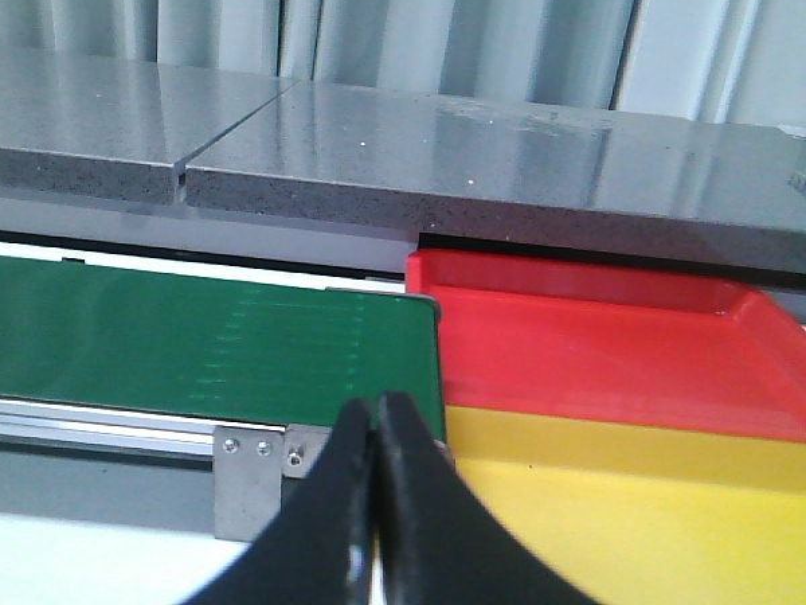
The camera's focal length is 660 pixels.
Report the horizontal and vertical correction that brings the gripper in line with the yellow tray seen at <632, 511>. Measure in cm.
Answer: right 14.1 and down 18.8
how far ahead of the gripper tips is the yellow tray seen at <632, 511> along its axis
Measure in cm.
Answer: 20.5
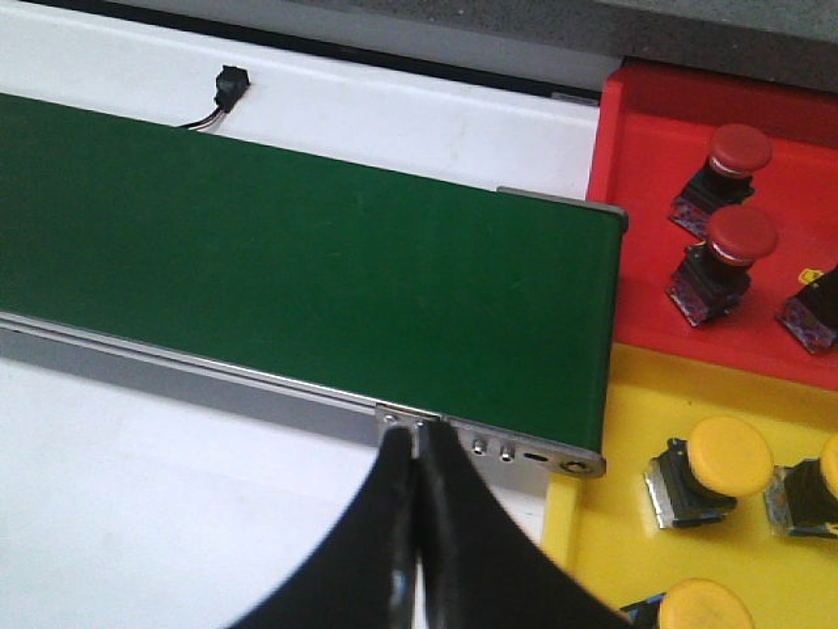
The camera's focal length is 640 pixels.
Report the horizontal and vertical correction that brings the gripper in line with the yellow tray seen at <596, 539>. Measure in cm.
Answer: right 9.3 and down 17.0
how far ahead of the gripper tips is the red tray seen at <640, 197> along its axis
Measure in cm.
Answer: 37.3
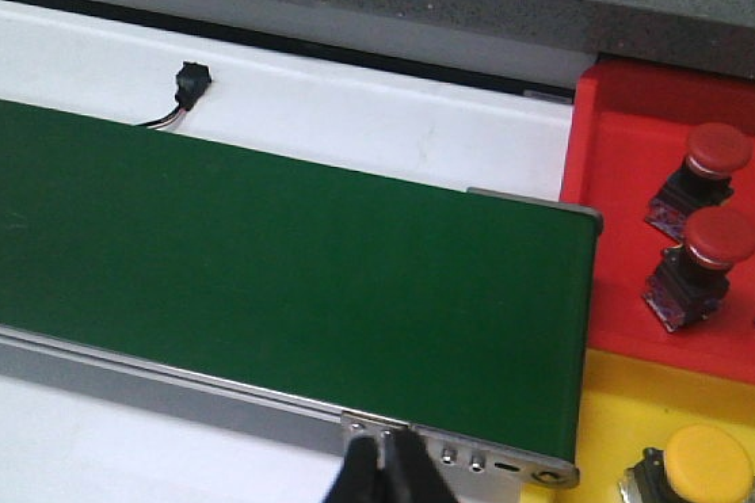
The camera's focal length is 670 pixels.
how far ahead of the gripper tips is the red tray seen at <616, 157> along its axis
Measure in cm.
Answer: 40.6
